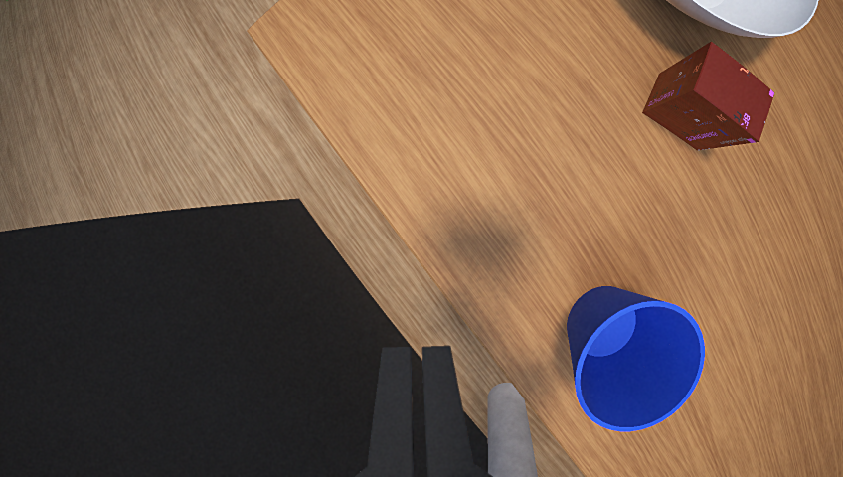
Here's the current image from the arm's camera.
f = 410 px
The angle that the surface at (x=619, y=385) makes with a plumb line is 9°.
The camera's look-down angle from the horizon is 79°.
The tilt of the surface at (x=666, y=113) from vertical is 0°.
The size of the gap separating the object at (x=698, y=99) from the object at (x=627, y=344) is 11.1 cm.
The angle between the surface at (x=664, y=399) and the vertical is 8°.
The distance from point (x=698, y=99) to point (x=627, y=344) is 18.5 cm.
